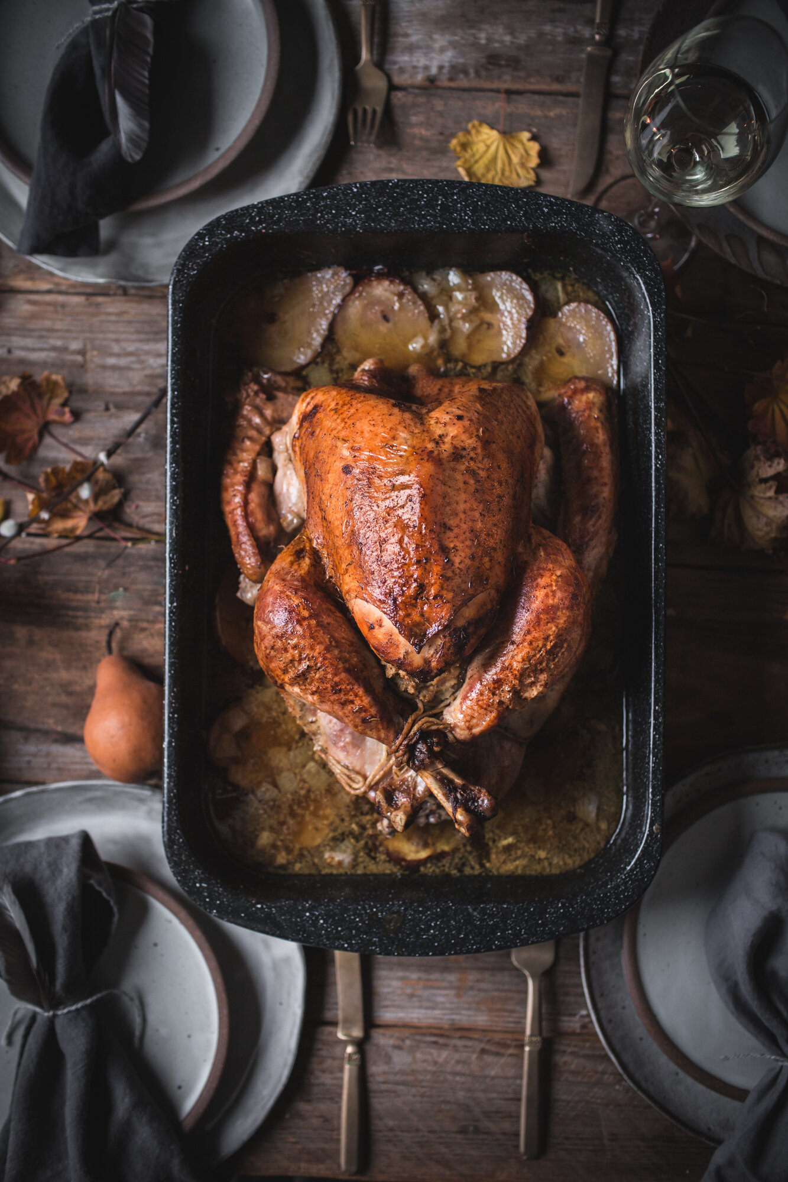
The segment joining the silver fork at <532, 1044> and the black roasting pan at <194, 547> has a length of 39.4 centimetres.
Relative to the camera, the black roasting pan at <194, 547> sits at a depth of 54.2 centimetres.
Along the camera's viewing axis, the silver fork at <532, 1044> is 60.6 centimetres out.
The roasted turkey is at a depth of 43.8 centimetres.
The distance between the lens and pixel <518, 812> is 56.3 centimetres.
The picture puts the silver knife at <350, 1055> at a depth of 61.1 centimetres.
